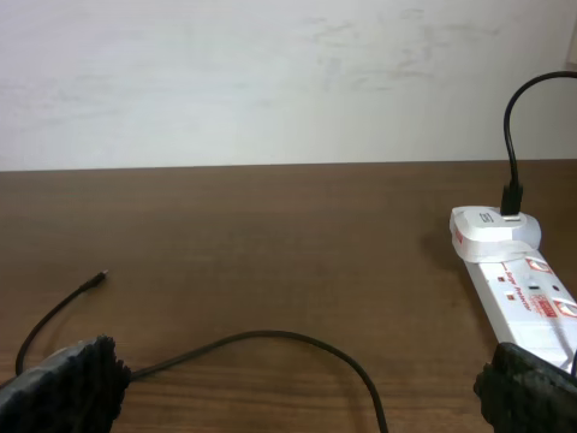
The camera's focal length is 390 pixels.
Hey, which is nearer the camera, the surface at <332, 377> or the surface at <542, 369>? Return JSON.
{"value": "surface at <542, 369>"}

What's the straight distance from the surface at <338, 306> over to the surface at <332, 377>, in cm? Return JSON.
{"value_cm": 7.3}

camera to the surface at <539, 128> distance pls
(Unit: cm) Return JSON.
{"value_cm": 55.6}

Can you estimate how far the surface at <373, 156> is from the surface at <539, 128>, in cm? Return JSON.
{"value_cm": 24.6}

How far does the camera sit from the surface at <338, 306>, in cm? Return JSON.
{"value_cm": 34.3}

For the surface at <182, 312> and the surface at <53, 125>, whose distance to the camera is larger? Return JSON.
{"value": "surface at <53, 125>"}

